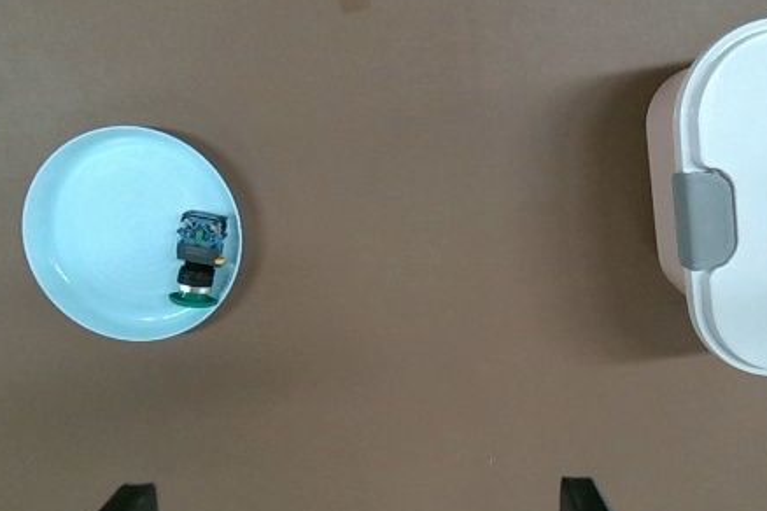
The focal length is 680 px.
Q: Would you say the white plate is wider than 20 in? Yes or no?
A: No
Q: depth from camera for the white plate
A: It's roughly 22.9 in from the lens.
